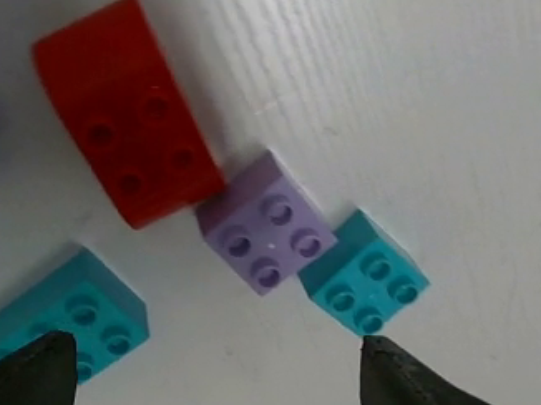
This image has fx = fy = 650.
> To set a block down between the red brick at (126, 112) and the small cyan brick at (364, 271) in the image, which side of the red brick at (126, 112) should it go on, right or left?
right
> For a person standing opposite the camera and facing it, which side of the red brick at (126, 112) is the small cyan brick at (364, 271) on from their point of view, right or left?
left
